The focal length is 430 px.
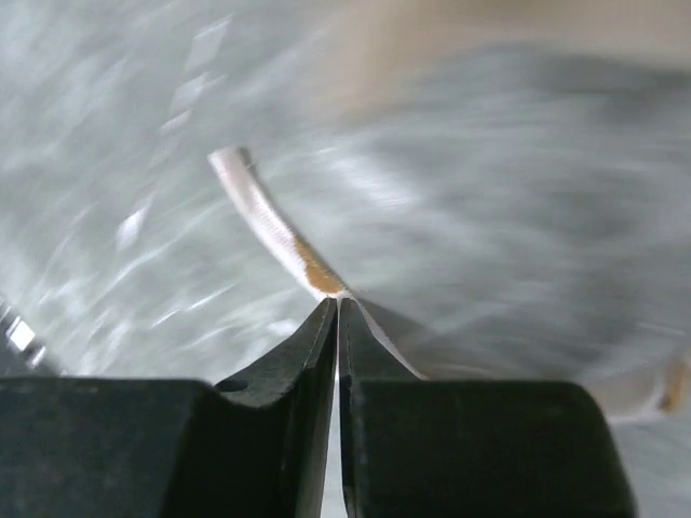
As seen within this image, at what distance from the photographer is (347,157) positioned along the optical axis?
0.465 ft

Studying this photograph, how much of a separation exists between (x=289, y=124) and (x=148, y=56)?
0.070m

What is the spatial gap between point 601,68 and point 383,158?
0.064 metres

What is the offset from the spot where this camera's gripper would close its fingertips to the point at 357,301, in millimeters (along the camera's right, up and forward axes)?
(7, 2, 3)

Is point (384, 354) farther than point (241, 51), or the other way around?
point (241, 51)

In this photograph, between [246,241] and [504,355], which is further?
[246,241]

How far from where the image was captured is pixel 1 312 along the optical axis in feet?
0.831

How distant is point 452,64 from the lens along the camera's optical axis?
12.2 centimetres

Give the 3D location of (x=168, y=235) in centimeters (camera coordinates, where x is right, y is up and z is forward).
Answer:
(-8.0, 0.9, 18.3)

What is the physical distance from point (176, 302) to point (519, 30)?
0.550 feet

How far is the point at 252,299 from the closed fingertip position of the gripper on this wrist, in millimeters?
43

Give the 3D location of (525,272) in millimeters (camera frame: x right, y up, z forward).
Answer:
(51, -5, 127)

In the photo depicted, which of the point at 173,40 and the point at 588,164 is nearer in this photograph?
the point at 588,164

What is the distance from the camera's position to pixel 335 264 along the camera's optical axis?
0.153 meters

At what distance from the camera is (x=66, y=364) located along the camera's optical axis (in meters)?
0.238

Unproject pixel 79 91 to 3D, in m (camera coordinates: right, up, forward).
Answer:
(-0.122, 0.073, 0.186)

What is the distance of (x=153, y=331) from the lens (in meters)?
0.201

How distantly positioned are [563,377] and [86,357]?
0.762 feet

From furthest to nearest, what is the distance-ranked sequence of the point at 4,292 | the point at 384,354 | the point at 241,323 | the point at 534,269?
the point at 4,292
the point at 241,323
the point at 534,269
the point at 384,354

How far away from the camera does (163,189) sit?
0.585 feet

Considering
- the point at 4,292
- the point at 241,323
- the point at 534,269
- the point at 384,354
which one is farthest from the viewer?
the point at 4,292

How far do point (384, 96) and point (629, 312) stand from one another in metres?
0.096

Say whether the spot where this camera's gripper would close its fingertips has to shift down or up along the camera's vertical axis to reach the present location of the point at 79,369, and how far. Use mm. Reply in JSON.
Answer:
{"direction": "down", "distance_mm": 44}

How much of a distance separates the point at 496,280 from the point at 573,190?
3.4cm

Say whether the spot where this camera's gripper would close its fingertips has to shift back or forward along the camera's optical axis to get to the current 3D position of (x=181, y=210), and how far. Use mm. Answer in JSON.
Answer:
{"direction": "forward", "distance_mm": 28}

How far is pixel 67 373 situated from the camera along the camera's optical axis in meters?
0.239

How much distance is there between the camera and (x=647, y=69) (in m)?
0.105
